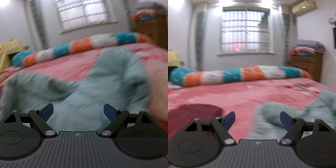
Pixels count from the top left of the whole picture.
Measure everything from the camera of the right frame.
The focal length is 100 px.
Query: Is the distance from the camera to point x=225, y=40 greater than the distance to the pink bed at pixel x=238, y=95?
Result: Yep.
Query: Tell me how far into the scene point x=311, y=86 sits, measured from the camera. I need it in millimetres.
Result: 787 millimetres.
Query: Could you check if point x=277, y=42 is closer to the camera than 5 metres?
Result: Yep.
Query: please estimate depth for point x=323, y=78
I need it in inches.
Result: 60.6 inches.
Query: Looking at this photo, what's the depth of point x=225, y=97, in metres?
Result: 0.642 metres.
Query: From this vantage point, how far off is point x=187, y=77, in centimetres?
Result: 93.5 centimetres.
